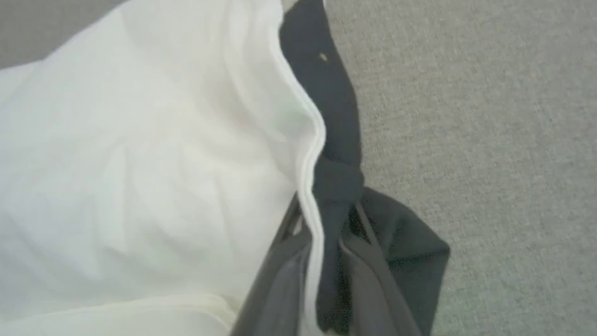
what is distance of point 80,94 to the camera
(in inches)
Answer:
About 7.3 in.
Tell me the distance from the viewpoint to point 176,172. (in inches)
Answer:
About 6.5 in.
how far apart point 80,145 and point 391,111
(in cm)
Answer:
About 17.4 cm.
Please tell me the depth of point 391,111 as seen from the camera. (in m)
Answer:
About 0.147 m.
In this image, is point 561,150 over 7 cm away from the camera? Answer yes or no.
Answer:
Yes.
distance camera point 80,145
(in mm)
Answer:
About 180 mm.
